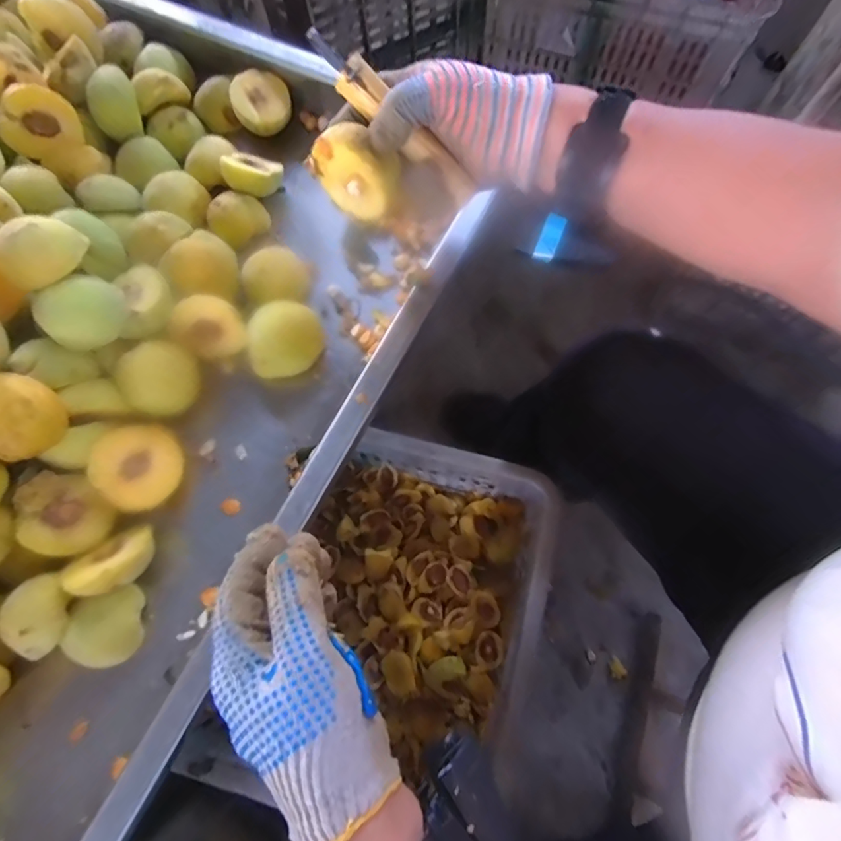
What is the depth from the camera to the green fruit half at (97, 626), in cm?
35.7
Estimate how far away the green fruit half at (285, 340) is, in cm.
41.4
